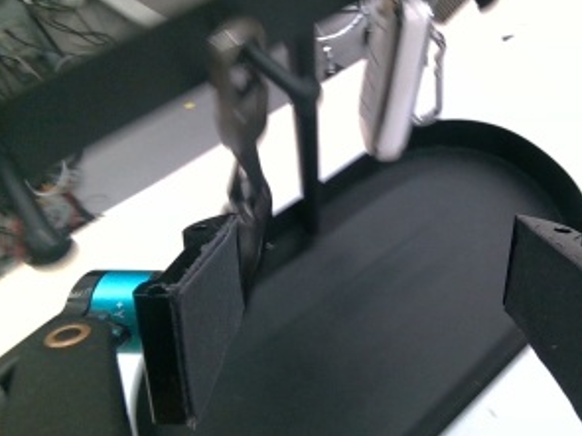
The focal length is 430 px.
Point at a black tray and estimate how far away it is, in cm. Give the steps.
Location: (377, 338)
Edges: (271, 247), (468, 401)
Apparent size = sqrt((468 - 271)^2 + (401 - 247)^2) = 250 px
Real size: about 15.2 cm
Distance from the camera = focal length * real size / apparent size = 430 * 15.2 / 250 = 26.1 cm
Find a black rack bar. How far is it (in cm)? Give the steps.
Location: (70, 109)
Edges: (113, 48), (145, 113)
Apparent size = sqrt((145 - 113)^2 + (113 - 48)^2) = 72 px
Real size: about 1.8 cm
Distance from the camera = focal length * real size / apparent size = 430 * 1.8 / 72 = 10.8 cm
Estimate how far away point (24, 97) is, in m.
0.101
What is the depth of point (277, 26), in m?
0.131
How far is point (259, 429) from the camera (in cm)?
23.6
